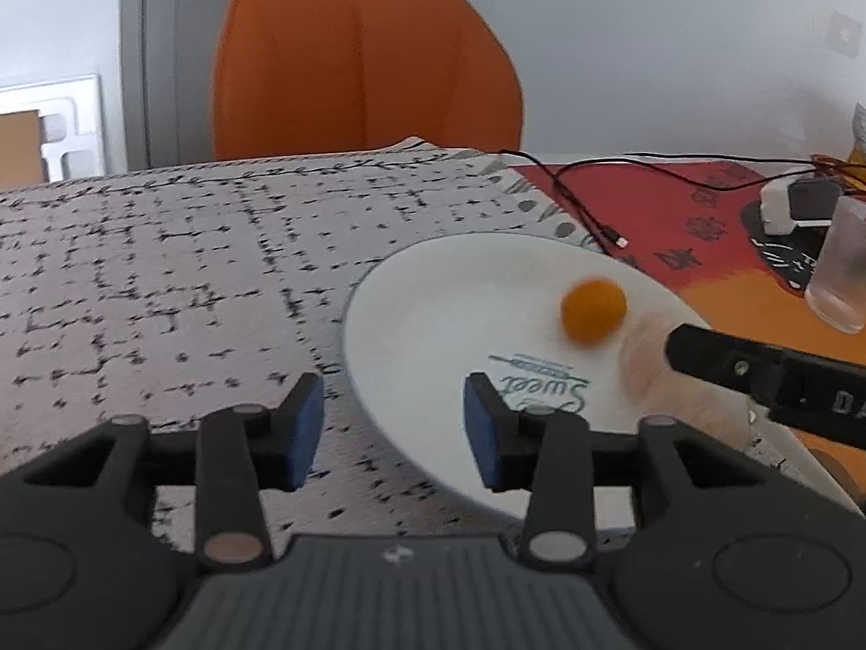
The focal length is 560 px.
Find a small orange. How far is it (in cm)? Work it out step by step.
Position in the image: (593, 309)
Edge pixels: (565, 337), (618, 284)
Apparent span = √((618 - 565)² + (337 - 284)²) = 75 px
Physical span ≈ 4.2 cm
Depth = focal length · physical span / apparent span = 560 · 4.2 / 75 = 31.4 cm
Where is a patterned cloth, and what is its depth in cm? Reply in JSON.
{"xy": [68, 279], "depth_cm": 30.0}
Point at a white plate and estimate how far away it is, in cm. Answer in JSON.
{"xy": [440, 294], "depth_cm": 30.6}
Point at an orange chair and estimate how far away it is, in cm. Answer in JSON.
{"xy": [365, 64], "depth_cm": 76.7}
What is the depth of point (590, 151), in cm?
108.4
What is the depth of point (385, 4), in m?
0.76
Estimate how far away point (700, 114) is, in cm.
82.1
